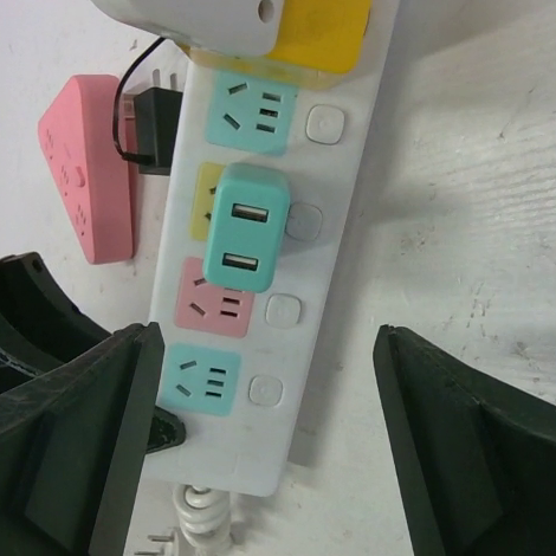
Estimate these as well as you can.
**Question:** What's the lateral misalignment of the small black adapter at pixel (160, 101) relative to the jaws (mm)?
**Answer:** Left 66 millimeters.

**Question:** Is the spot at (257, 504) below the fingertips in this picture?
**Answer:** Yes.

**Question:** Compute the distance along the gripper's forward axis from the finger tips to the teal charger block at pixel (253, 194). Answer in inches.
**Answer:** 2.4 inches.

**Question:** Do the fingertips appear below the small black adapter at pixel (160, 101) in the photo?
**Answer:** Yes.

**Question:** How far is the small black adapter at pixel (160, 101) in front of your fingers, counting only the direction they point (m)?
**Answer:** 0.194 meters.

